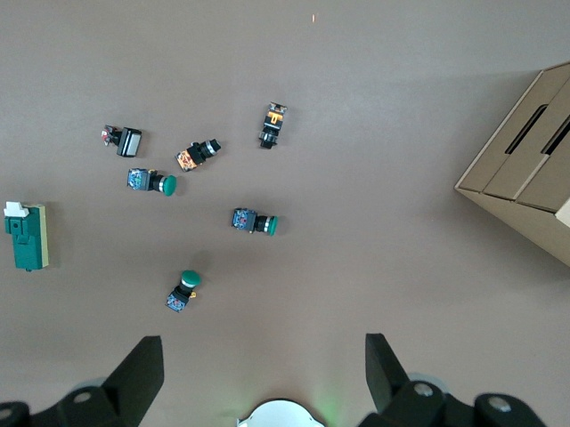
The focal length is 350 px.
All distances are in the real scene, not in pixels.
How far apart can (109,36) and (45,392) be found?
2.422ft

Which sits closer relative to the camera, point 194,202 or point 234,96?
point 234,96

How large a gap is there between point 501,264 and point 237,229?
0.508 m

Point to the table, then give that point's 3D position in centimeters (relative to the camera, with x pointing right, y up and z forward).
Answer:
[263,342], at (-4.9, -26.0, 69.8)

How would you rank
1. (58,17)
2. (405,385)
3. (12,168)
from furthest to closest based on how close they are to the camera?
1. (12,168)
2. (58,17)
3. (405,385)

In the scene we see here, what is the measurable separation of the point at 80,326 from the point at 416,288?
26.82 inches

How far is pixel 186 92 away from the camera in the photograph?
0.604m

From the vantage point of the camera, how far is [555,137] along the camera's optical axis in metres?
0.450

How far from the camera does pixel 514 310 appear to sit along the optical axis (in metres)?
0.670

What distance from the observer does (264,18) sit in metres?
0.578

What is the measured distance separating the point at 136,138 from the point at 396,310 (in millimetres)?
585

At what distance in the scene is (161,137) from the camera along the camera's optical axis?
0.621 meters

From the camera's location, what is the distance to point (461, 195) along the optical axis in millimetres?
627

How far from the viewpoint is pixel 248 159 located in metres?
0.625

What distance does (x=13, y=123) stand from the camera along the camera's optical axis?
2.044 feet

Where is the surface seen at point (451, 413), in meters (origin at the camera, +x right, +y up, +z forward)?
(0.047, -0.057, 0.099)

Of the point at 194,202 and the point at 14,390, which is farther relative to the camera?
the point at 14,390

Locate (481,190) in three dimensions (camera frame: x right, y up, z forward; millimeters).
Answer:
(306, 38, 539)
